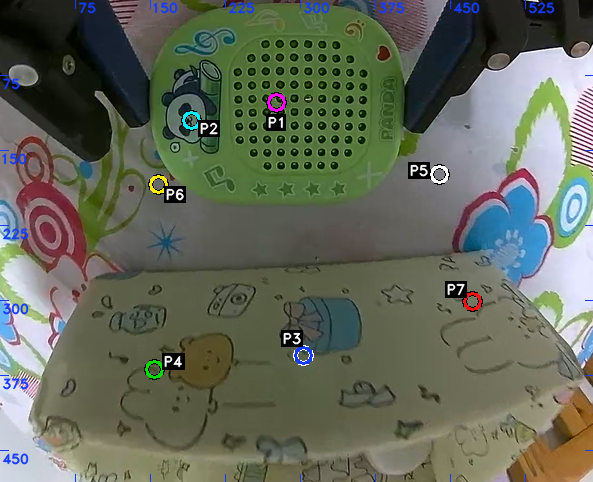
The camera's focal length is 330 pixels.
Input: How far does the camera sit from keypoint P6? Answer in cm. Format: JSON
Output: {"estimate_cm": 13.7}
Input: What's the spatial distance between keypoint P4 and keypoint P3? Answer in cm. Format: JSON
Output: {"estimate_cm": 4.8}
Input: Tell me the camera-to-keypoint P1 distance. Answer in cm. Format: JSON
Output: {"estimate_cm": 10.2}
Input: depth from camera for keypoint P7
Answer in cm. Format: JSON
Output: {"estimate_cm": 11.7}
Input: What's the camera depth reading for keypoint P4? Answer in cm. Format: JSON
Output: {"estimate_cm": 9.1}
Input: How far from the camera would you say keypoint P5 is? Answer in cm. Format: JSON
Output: {"estimate_cm": 14.2}
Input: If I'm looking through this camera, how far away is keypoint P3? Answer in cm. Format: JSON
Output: {"estimate_cm": 9.8}
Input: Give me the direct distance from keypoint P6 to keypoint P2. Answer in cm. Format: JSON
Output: {"estimate_cm": 4.6}
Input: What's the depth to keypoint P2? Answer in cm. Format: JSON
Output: {"estimate_cm": 10.3}
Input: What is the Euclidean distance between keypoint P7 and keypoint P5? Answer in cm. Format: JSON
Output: {"estimate_cm": 6.1}
